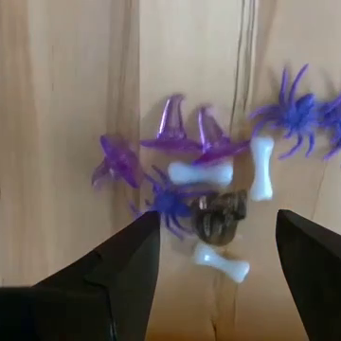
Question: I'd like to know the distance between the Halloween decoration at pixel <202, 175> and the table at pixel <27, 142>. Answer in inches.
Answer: 2.9 in

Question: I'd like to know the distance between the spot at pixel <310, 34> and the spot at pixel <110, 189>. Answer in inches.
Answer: 3.9 in

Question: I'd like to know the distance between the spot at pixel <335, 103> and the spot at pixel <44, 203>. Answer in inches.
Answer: 5.0 in

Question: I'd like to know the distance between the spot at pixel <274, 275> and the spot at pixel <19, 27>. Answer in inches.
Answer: 5.7 in

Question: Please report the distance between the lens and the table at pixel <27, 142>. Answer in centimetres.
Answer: 13.3 cm

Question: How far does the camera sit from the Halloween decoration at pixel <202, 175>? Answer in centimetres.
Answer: 12.1 cm

